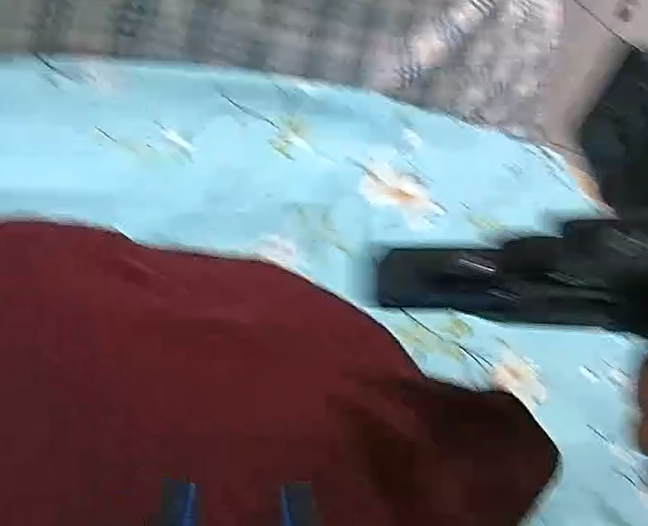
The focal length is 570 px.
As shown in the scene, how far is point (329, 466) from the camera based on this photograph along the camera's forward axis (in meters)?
0.194

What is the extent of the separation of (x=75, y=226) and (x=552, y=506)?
0.319 meters

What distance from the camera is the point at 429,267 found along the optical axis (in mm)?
196

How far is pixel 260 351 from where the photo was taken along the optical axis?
23.3 centimetres

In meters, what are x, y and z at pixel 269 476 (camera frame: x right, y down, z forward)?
(-0.017, 0.068, 0.175)

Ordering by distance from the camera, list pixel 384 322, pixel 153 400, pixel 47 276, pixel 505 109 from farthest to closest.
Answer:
pixel 505 109, pixel 384 322, pixel 47 276, pixel 153 400

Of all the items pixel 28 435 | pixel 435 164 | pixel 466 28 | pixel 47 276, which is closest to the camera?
pixel 28 435

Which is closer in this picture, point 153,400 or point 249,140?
point 153,400

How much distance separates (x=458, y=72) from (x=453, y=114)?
71 mm

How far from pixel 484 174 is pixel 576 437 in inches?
17.89

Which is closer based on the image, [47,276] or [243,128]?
[47,276]

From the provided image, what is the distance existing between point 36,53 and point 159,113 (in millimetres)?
126

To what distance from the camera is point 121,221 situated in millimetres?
369

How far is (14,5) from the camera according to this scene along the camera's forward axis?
40.3 cm

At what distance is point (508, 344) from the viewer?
44.2cm

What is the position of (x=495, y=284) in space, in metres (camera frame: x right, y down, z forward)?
(0.057, 0.006, 0.186)

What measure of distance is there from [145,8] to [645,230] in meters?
0.478

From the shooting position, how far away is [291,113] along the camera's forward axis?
23.75 inches

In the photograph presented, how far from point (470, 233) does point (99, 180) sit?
376 mm

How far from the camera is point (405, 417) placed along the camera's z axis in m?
0.241

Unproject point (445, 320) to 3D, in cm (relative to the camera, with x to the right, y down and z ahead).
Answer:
(9.6, 4.3, 44.6)

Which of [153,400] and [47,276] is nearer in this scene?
[153,400]

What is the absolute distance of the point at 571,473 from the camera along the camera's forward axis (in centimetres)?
34.1
